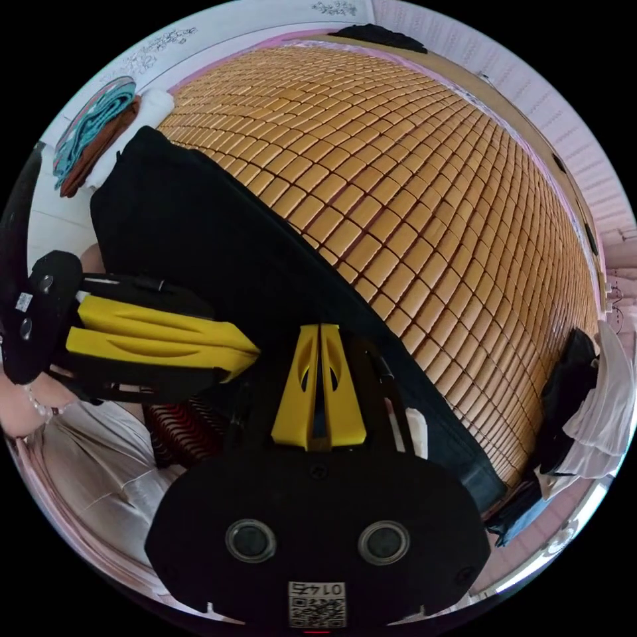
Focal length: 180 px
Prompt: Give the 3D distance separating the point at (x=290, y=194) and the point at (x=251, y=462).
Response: 0.240 meters

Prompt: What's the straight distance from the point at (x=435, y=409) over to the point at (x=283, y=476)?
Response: 0.214 meters

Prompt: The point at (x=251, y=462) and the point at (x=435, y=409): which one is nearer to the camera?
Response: The point at (x=251, y=462)

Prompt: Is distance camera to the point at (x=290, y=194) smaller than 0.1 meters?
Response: No

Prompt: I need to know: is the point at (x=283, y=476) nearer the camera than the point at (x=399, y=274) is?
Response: Yes

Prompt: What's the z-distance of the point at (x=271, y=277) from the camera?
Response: 0.174 meters

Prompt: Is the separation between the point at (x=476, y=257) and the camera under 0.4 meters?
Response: Yes

